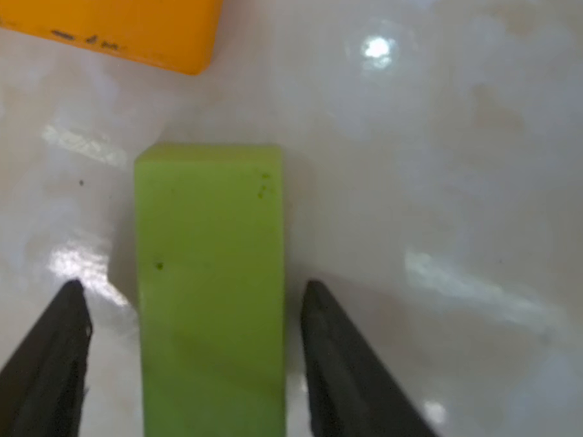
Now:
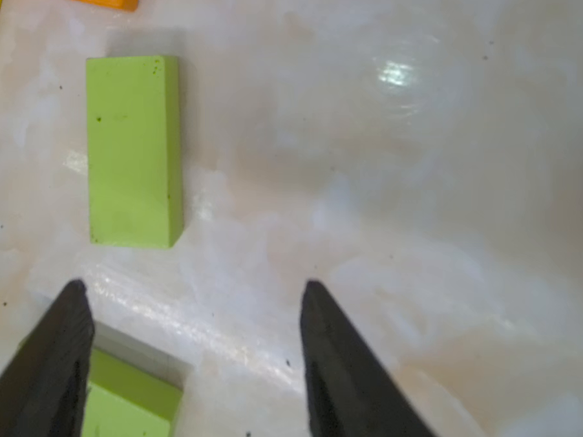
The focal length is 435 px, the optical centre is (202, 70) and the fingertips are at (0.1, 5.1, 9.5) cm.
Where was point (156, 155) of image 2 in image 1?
[262, 333]
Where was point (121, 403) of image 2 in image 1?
out of view
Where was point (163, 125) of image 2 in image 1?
[278, 283]
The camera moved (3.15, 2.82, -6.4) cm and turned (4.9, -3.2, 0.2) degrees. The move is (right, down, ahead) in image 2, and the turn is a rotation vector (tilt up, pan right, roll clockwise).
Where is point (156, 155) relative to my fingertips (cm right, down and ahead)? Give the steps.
Match in image 1: (262, 333)
Lens distortion: small
With the camera's turn undone = (262, 333) rotated by (-4.9, 3.2, -0.2) degrees = (292, 389)
Parallax in y = 389 - 155 = 234 px
Pixels from centre = 389 - 70 = 319 px
Depth = (focal length × move down - pixels from centre × move ahead) / parallax = (435 × 2.82 - 319 × (-6.4)) / 234 = (1226.7 - (-2041.6)) / 234 = 3268.3 / 234 = 14.0 cm
Right of the camera = (x - centre x) × depth / focal length = (156 - 202) × 14.0 / 435 = -1.5 cm
Down from the camera = (y - centre y) × depth / focal length = (155 - 70) × 14.0 / 435 = 2.7 cm
From the fingertips = (right, down, depth) - fingertips = (-1.5, 2.7, 14.0) - (0.1, 5.1, 9.5) = (-1.6, -2.4, 4.5) cm
Would the fingertips close on that exact spot? no
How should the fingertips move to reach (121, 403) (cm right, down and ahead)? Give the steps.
Match in image 1: out of view, so can't triangulate
Depth by eye ≈ 14.1 cm
Right of the camera ≈ -2.7 cm
Down from the camera ≈ 10.1 cm
From the fingertips = (right, down, depth) - fingertips = (-2.7, 10.1, 14.1) - (0.1, 5.1, 9.5) = (-2.8, 5.0, 4.6) cm
Would the fingertips close on that exact spot? no
